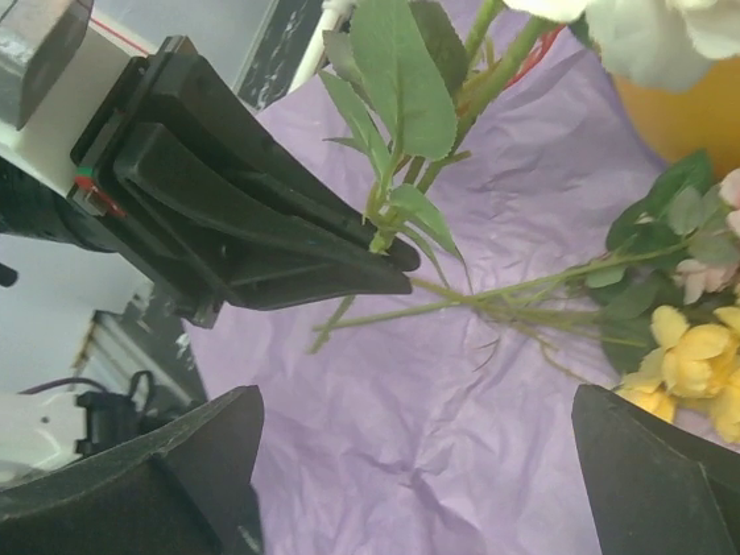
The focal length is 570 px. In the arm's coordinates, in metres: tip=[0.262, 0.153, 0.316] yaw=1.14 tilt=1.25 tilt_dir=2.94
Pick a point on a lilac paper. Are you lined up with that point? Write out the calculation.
Lilac paper: at (417, 477)
Going straight down, the gripper lands at: (663, 455)
Offset right in the image ≈ -0.192 m
Offset up in the image ≈ -0.008 m
Image right, in the arm's axes = (cos(yaw), sin(yaw)) = (cos(1.14), sin(1.14)) = (0.418, 0.909)
Image up, in the arm's axes = (-sin(yaw), cos(yaw)) = (-0.909, 0.418)
Move = offset right * image right + offset up * image up = -0.192 * (0.418, 0.909) + (-0.008) * (-0.909, 0.418) = (-0.073, -0.178) m
Target = tip + move = (0.262, 0.153) + (-0.073, -0.178) = (0.189, -0.025) m
Length of the move = sqrt((-0.073)^2 + (-0.178)^2) = 0.192 m
Lined up (within 0.02 m)? 0.192 >= 0.02, so no
